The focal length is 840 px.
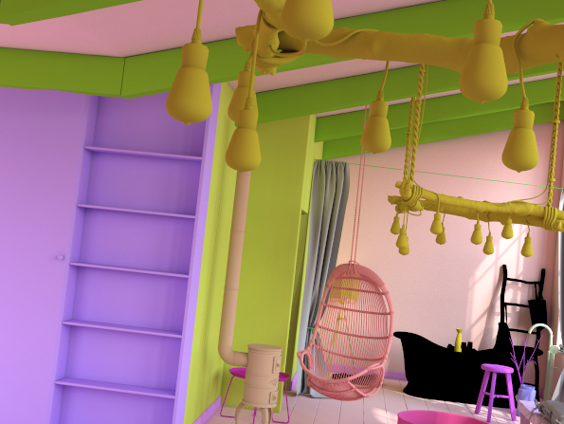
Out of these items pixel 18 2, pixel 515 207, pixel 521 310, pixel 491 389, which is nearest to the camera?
pixel 18 2

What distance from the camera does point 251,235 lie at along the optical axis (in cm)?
882

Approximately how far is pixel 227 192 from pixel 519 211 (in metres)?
2.65

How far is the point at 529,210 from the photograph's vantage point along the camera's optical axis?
23.5 feet

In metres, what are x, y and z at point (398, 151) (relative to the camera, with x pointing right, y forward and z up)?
(1.66, 11.96, 0.87)

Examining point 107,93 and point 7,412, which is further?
point 7,412

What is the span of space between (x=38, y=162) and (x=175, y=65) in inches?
63.9

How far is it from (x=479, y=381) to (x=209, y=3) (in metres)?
7.00

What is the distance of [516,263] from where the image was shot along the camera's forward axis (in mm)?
11738

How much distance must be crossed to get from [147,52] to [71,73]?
570mm

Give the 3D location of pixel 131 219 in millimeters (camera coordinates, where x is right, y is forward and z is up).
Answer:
(-1244, 6948, -61)

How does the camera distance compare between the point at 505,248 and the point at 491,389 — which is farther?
the point at 505,248

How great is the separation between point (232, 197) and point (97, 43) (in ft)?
9.68

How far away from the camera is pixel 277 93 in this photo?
7.88 meters

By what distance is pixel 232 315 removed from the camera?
7.37 meters

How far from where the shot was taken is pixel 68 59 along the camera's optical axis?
19.6 feet

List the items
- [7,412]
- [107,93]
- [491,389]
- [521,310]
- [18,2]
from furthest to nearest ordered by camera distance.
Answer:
[521,310] > [491,389] > [7,412] > [107,93] > [18,2]

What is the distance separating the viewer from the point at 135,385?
6887 millimetres

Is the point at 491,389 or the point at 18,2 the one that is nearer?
the point at 18,2

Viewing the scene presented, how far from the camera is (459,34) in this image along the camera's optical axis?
5.73 meters

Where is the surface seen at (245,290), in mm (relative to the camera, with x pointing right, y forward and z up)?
(-376, 8806, -818)

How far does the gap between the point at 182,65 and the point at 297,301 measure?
839 cm

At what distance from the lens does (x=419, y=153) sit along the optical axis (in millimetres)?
11929
